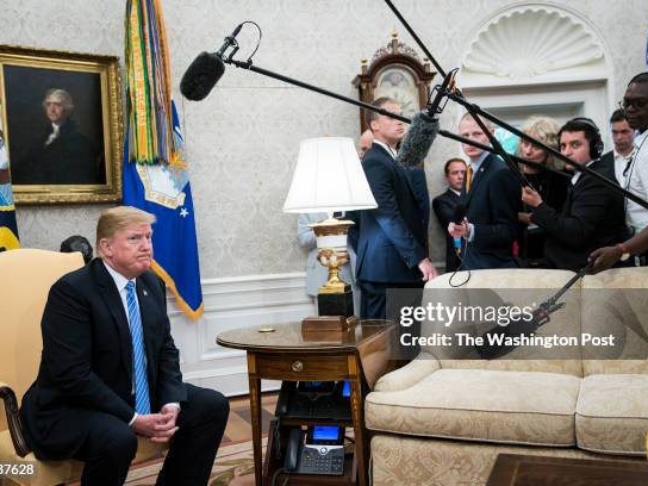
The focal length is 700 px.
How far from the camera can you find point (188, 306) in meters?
4.45

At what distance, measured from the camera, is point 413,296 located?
3.54 metres

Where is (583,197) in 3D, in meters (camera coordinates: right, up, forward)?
(1.12, 0.20, 3.04)

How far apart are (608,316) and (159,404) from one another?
185 cm

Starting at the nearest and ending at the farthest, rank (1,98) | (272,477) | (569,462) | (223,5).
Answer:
(569,462) < (272,477) < (1,98) < (223,5)

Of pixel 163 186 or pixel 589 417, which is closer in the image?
pixel 589 417

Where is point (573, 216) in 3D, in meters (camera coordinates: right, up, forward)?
(1.09, 0.12, 3.06)

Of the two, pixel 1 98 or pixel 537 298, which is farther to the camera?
pixel 1 98

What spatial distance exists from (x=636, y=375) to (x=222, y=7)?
3419 millimetres

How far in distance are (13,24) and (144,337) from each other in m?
2.54

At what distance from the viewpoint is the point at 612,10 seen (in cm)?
523

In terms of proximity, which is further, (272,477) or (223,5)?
(223,5)

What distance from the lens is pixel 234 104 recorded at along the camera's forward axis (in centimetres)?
473

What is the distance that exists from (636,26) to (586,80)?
539 millimetres

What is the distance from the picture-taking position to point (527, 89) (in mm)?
5324

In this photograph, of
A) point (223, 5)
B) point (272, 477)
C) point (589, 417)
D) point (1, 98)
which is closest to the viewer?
point (589, 417)

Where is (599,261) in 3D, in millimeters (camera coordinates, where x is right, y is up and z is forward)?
(1135, -76, 2889)

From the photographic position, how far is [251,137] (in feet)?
15.7

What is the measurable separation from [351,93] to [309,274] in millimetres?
1316

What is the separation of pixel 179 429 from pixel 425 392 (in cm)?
92

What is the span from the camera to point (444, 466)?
254cm

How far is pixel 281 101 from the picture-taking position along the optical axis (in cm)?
484

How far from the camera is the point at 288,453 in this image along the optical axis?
282 cm
